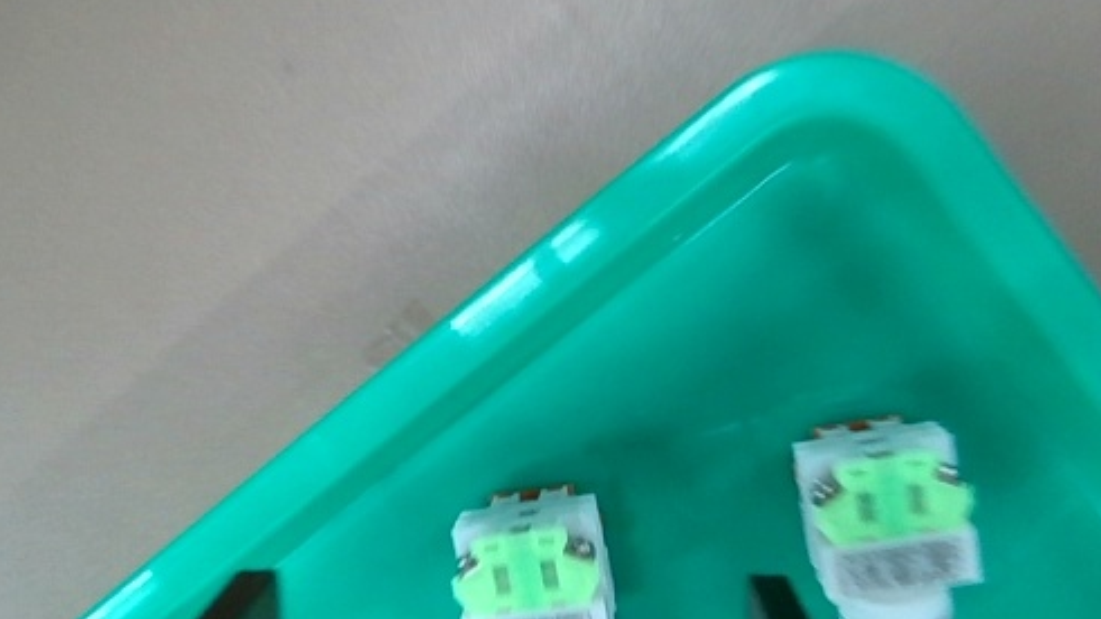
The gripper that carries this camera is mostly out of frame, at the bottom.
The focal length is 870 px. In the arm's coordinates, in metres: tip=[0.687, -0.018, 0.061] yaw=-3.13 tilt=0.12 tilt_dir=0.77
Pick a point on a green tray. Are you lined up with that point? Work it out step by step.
Green tray: at (743, 330)
Where the gripper would land: (555, 455)
Error right in the image ≈ 0.050 m
Error up in the image ≈ 0.034 m
Image right, in the arm's axes = (cos(yaw), sin(yaw)) = (cos(-3.13), sin(-3.13)) = (-1.000, -0.012)
Image up, in the arm's axes = (-sin(yaw), cos(yaw)) = (0.012, -1.000)
Move = error right * image right + error up * image up = 0.050 * (-1.000, -0.012) + 0.034 * (0.012, -1.000) = (-0.050, -0.035) m
Target = tip + move = (0.687, -0.018) + (-0.050, -0.035) = (0.637, -0.053) m
Length of the move = sqrt((-0.050)^2 + (-0.035)^2) = 0.061 m
Lined up (within 0.02 m)? 0.061 >= 0.02, so no
